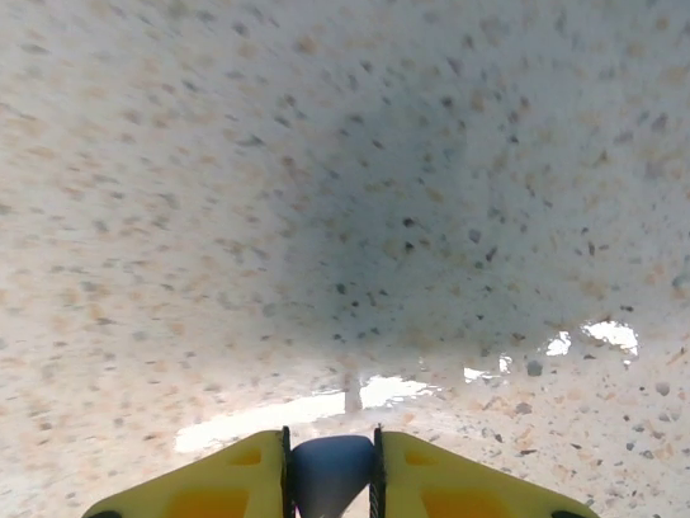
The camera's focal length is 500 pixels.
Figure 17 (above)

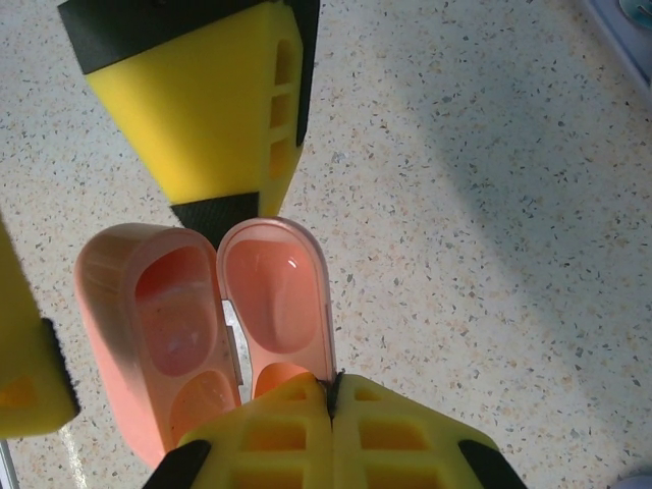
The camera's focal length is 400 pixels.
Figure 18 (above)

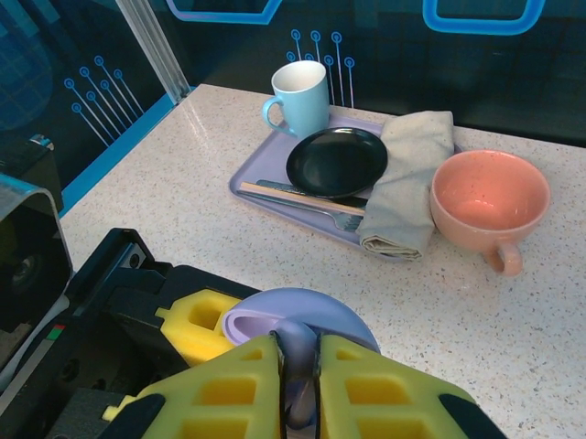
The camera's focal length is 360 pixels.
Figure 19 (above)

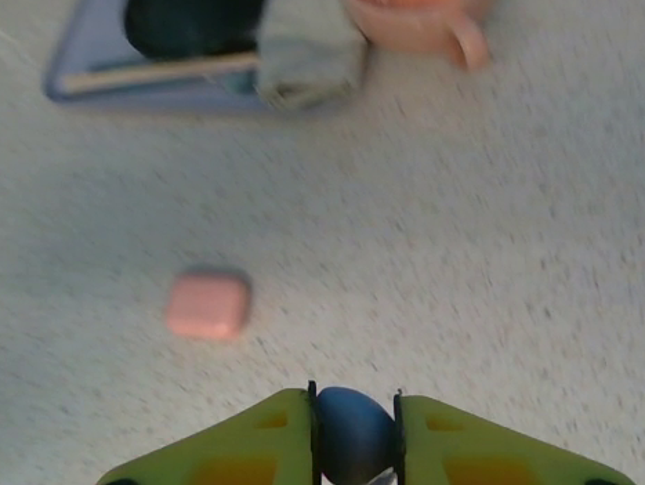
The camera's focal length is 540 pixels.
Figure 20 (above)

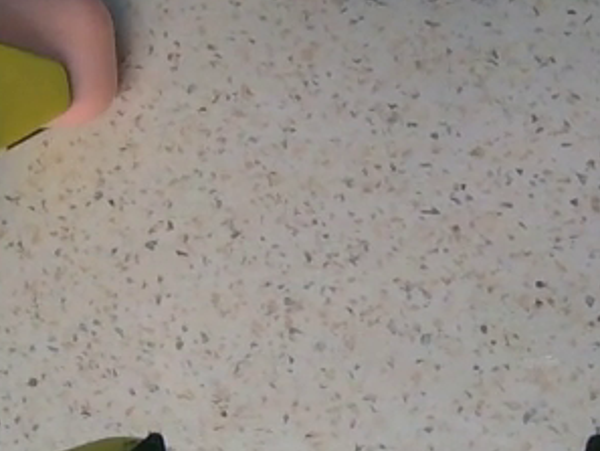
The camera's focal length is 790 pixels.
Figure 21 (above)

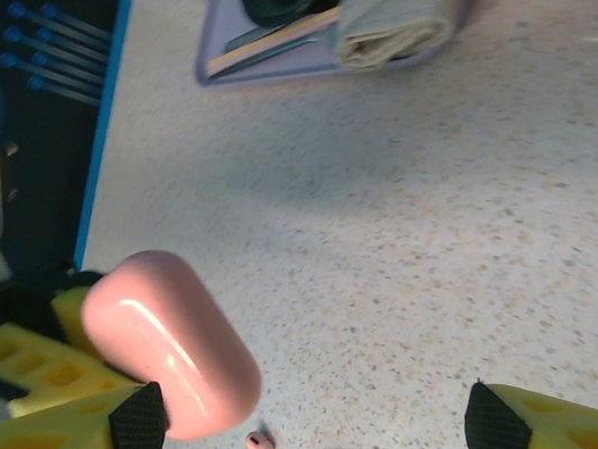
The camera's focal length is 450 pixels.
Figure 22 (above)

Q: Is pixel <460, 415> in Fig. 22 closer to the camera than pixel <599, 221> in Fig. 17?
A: Nope
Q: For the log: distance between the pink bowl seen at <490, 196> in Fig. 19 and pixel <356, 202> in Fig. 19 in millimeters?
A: 165 mm
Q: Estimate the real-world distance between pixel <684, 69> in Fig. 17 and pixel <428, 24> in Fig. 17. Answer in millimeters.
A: 49 mm
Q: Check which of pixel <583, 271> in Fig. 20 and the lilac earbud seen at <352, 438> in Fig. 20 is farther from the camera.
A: Pixel <583, 271> in Fig. 20
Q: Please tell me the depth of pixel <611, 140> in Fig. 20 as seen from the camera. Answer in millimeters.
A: 353 mm
